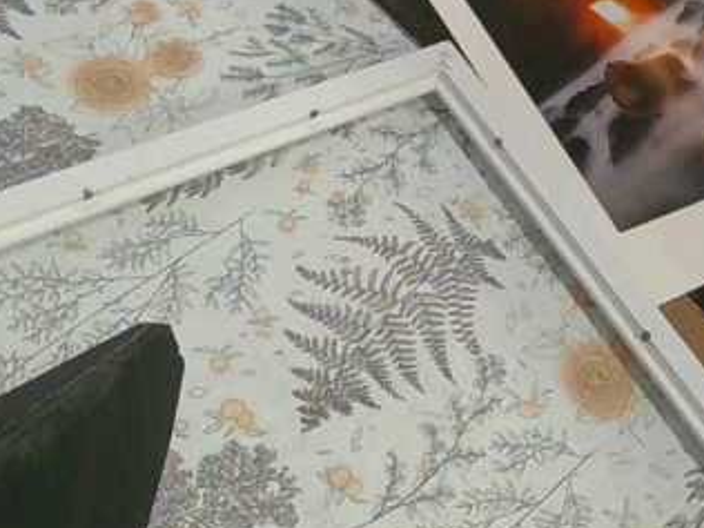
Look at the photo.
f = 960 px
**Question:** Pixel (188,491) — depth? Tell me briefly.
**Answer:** Along the camera's viewing axis, pixel (188,491) is 0.444 meters out.

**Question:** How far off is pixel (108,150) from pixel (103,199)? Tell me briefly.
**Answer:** A straight line from pixel (103,199) to pixel (108,150) would be 0.044 meters long.

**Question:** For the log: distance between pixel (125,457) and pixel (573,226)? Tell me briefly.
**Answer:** A string stretched from pixel (125,457) to pixel (573,226) would measure 0.435 meters.

